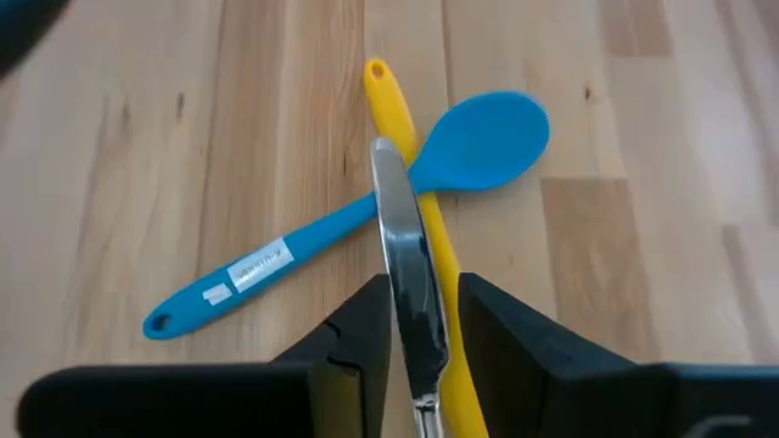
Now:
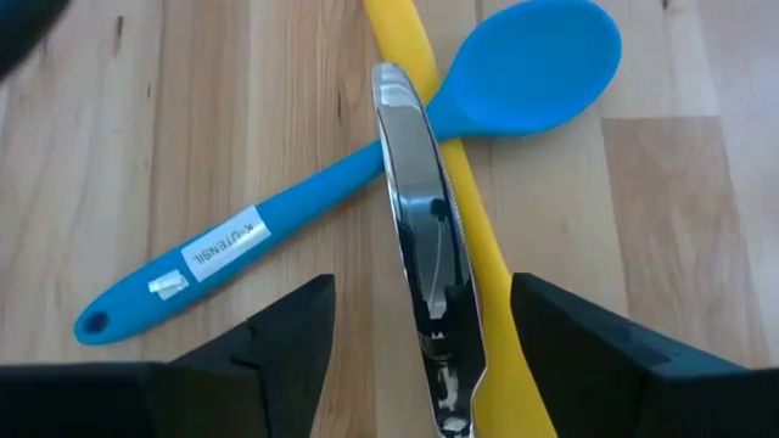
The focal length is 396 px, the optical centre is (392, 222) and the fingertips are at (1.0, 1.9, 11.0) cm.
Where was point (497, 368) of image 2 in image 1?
[458, 361]
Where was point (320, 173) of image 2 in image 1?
[330, 215]
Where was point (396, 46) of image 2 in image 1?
[388, 123]
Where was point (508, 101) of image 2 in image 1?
[468, 167]
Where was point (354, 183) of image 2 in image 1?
[355, 223]
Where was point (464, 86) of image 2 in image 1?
[437, 155]
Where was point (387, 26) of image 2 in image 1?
[382, 109]
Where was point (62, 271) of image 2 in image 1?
[132, 284]
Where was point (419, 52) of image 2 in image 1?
[405, 129]
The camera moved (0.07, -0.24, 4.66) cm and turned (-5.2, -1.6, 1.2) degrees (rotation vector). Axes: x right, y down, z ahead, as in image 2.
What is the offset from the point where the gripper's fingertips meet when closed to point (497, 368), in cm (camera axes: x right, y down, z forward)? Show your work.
In image 1: (458, 361)
Lens distortion: small
With the camera's turn undone = (458, 361) rotated by (5.2, 1.6, -1.2) degrees = (470, 321)
Shift in y = 321 - 368 = -47 px
Pixels from centre = 321 - 222 = 99 px
Depth = (focal length * move down - pixels from centre * move ahead) / shift = (396 * (-0.24) - 99 * 4.66) / (-47) = (-95.04 - 461.34) / (-47) = -556.38 / (-47) = 11.8 cm
Right of the camera = (x - centre x) * depth / focal length = (497 - 392) * 11.8 / 396 = 3.1 cm
Down from the camera = (y - centre y) * depth / focal length = (368 - 222) * 11.8 / 396 = 4.4 cm
Offset = (right, down, depth) - fingertips = (3.1, 4.4, 11.8) - (1.0, 1.9, 11.0) = (2.1, 2.5, 0.8) cm
Between the fingers? no
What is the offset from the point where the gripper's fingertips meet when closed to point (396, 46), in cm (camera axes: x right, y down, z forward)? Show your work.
In image 1: (388, 123)
Lens distortion: small
With the camera's turn undone = (388, 123) rotated by (5.2, 1.6, -1.2) degrees = (397, 84)
Shift in y = 84 - 46 = 38 px
Pixels from centre = 84 - 222 = -138 px
Depth = (focal length * move down - pixels from centre * move ahead) / shift = (396 * (-0.24) - (-138) * 4.66) / 38 = (-95.04 - (-643.08)) / 38 = 548.04 / 38 = 14.4 cm
Right of the camera = (x - centre x) * depth / focal length = (396 - 392) * 14.4 / 396 = 0.1 cm
Down from the camera = (y - centre y) * depth / focal length = (46 - 222) * 14.4 / 396 = -6.4 cm
Offset = (right, down, depth) - fingertips = (0.1, -6.4, 14.4) - (1.0, 1.9, 11.0) = (-0.9, -8.3, 3.4) cm
Between the fingers? no
